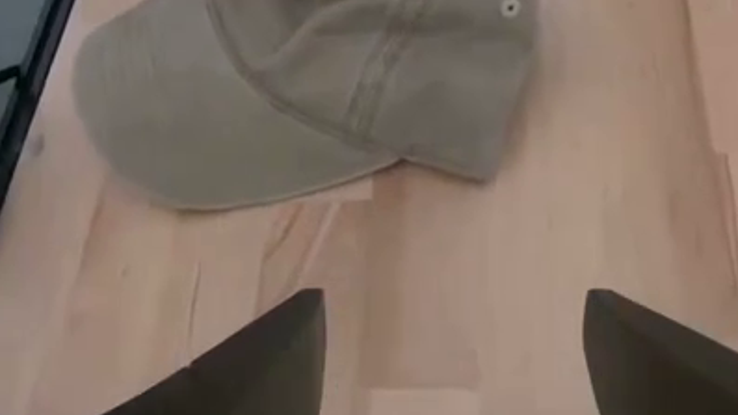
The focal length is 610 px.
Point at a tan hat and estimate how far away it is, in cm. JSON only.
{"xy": [324, 60], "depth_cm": 24.2}
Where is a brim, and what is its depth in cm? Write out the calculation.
Pixel: (188, 133)
Opposite edges: (113, 21), (287, 196)
Apparent size = √((287 - 113)² + (196 - 21)²) = 247 px
Actual size ≈ 11.5 cm
Distance = focal length · actual size / apparent size = 610 · 11.5 / 247 = 28.4 cm
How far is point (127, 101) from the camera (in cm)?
26.1
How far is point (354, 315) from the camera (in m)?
0.239
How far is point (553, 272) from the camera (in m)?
0.230
